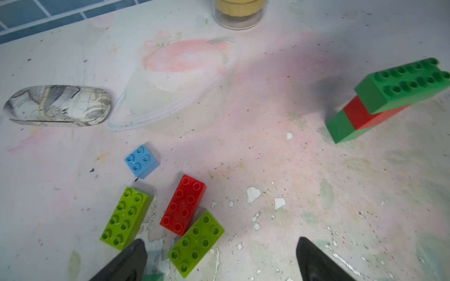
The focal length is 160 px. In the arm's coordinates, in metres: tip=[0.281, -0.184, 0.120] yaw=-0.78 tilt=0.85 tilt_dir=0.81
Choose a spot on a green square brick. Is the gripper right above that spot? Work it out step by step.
Green square brick: at (199, 239)
Going straight down, the gripper lands at: (222, 229)
Offset right in the picture: about -0.026 m
Offset up in the picture: about -0.010 m
Picture right, in the arm's axes = (cos(yaw), sin(yaw)) = (cos(-0.78), sin(-0.78)) = (0.711, -0.703)
Picture up, in the arm's axes = (-sin(yaw), cos(yaw)) = (0.703, 0.711)
Move = offset right * picture right + offset up * picture up = -0.026 * (0.711, -0.703) + (-0.010) * (0.703, 0.711) = (-0.026, 0.011) m
Target = tip + move = (0.281, -0.184) + (-0.026, 0.011) = (0.255, -0.173) m
Distance to move = sqrt((-0.026)^2 + 0.011^2) = 0.028 m
Lined up (within 0.02 m)? 0.028 >= 0.02, so no
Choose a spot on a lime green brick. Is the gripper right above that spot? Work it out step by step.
Lime green brick: at (119, 233)
Going straight down, the gripper lands at: (222, 229)
Offset right in the picture: about -0.122 m
Offset up in the picture: about -0.004 m
Picture right, in the arm's axes = (cos(yaw), sin(yaw)) = (cos(-0.78), sin(-0.78)) = (0.711, -0.703)
Picture up, in the arm's axes = (-sin(yaw), cos(yaw)) = (0.703, 0.711)
Move = offset right * picture right + offset up * picture up = -0.122 * (0.711, -0.703) + (-0.004) * (0.703, 0.711) = (-0.090, 0.083) m
Target = tip + move = (0.281, -0.184) + (-0.090, 0.083) = (0.191, -0.101) m
Distance to move = sqrt((-0.090)^2 + 0.083^2) = 0.122 m
Lined up (within 0.02 m)? 0.122 >= 0.02, so no
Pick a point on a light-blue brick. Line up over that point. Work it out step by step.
Light-blue brick: at (141, 161)
Going straight down, the gripper lands at: (222, 229)
Offset right in the picture: about -0.111 m
Offset up in the picture: about 0.079 m
Picture right, in the arm's axes = (cos(yaw), sin(yaw)) = (cos(-0.78), sin(-0.78)) = (0.711, -0.703)
Picture up, in the arm's axes = (-sin(yaw), cos(yaw)) = (0.703, 0.711)
Move = offset right * picture right + offset up * picture up = -0.111 * (0.711, -0.703) + 0.079 * (0.703, 0.711) = (-0.023, 0.134) m
Target = tip + move = (0.281, -0.184) + (-0.023, 0.134) = (0.258, -0.050) m
Distance to move = sqrt((-0.023)^2 + 0.134^2) = 0.136 m
Lined up before the move (within 0.02 m)? 0.136 >= 0.02, so no
